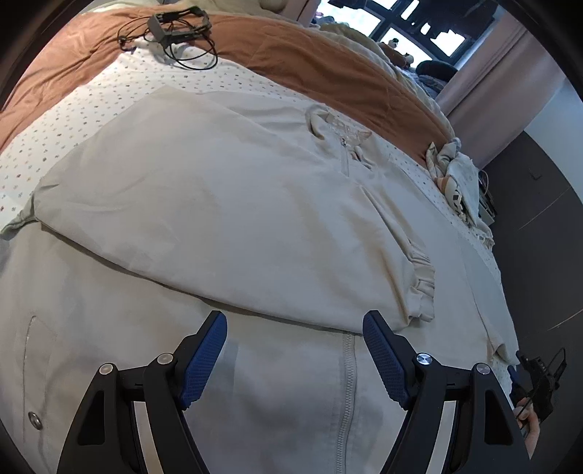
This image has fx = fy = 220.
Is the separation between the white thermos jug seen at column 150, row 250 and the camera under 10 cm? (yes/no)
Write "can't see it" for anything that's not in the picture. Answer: can't see it
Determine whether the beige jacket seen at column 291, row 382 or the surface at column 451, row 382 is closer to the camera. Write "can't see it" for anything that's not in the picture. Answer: surface at column 451, row 382
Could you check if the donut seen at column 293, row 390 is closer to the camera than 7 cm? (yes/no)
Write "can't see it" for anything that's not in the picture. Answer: can't see it
